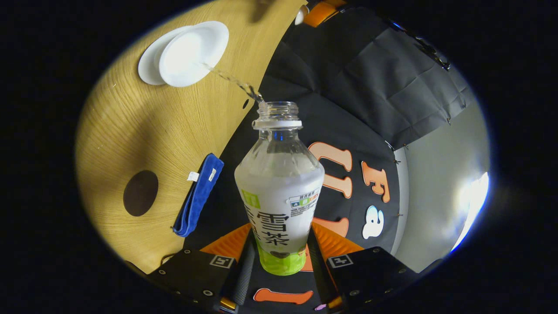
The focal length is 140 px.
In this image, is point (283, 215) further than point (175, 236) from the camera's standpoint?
No

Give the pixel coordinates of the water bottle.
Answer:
(279, 192)

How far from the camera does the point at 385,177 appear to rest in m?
0.956

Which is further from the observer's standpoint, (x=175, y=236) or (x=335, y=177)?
(x=335, y=177)

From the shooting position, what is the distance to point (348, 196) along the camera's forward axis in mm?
698

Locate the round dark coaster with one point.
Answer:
[140, 192]

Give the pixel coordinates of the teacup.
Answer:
(194,52)

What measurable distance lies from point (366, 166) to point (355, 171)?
166 millimetres

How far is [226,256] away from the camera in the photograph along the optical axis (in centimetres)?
6.8

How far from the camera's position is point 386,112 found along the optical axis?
79.3 cm

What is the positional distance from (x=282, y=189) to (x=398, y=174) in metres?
1.647

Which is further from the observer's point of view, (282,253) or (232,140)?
(232,140)

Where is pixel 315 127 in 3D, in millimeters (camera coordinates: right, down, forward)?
(214, -228, 798)

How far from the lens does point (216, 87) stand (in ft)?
0.895

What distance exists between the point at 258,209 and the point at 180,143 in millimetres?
280

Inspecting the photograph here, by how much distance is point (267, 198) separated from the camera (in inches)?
2.65

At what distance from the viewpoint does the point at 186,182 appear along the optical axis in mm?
346

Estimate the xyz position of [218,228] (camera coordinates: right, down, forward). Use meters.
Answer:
(-0.245, 0.306, 0.461)

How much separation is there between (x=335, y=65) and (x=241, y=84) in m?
0.582

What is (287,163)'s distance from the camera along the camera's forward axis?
73 millimetres
